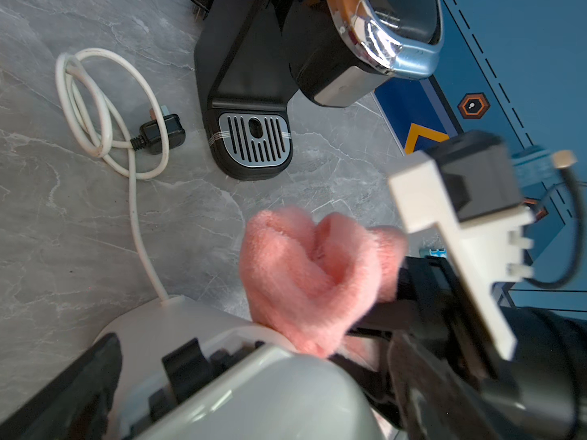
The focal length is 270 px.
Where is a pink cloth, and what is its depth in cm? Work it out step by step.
Position in the image: (315, 272)
Opposite edges: (239, 262), (391, 300)
Apparent size = √((391 - 239)² + (300 - 262)²) = 157 px
Physical size ≈ 9.1 cm
Depth = focal length · physical size / apparent size = 270 · 9.1 / 157 = 15.6 cm
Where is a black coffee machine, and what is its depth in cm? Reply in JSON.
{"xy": [323, 25], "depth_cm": 18.7}
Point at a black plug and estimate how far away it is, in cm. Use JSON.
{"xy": [149, 139], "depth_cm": 28.4}
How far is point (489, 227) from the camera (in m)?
0.118
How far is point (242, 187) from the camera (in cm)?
35.3
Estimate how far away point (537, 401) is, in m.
0.124
